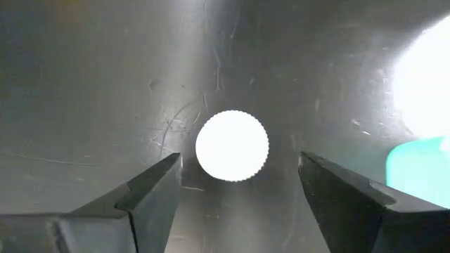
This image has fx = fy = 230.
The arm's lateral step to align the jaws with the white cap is 0.7 cm left.
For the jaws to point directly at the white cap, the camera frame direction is up.
